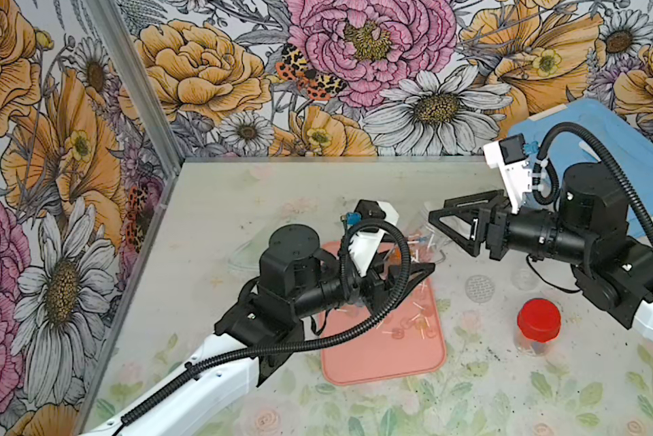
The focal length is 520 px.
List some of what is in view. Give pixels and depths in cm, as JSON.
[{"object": "red lid candy jar", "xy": [539, 320], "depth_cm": 87.4}]
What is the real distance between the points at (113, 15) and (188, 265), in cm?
49.7
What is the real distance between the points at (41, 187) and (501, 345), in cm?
81.4
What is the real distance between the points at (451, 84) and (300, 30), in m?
0.34
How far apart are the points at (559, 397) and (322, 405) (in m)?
0.40
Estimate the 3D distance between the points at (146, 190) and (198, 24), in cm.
39.6
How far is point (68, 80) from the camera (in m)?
0.88
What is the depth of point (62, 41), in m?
0.87
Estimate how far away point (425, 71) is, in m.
1.11
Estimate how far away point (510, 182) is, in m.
0.63
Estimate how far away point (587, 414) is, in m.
0.86
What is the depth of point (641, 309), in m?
0.53
